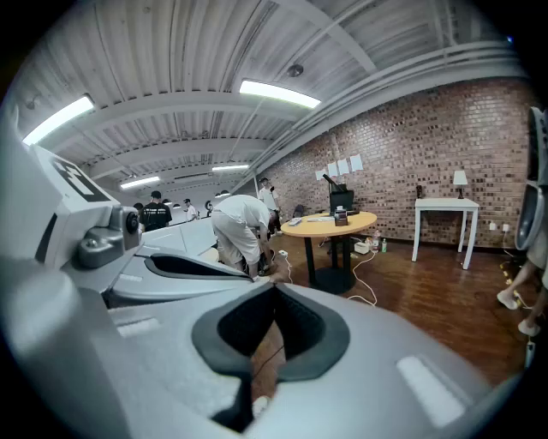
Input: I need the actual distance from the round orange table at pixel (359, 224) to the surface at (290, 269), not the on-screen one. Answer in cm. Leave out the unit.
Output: 132.9
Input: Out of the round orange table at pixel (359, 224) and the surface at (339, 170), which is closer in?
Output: round orange table at pixel (359, 224)
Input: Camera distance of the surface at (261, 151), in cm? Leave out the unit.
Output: 373.4
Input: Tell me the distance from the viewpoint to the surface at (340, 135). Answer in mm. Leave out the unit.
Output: 2217
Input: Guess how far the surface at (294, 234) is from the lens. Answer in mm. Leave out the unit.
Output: 1052
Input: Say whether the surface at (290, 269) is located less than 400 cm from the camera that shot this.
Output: yes
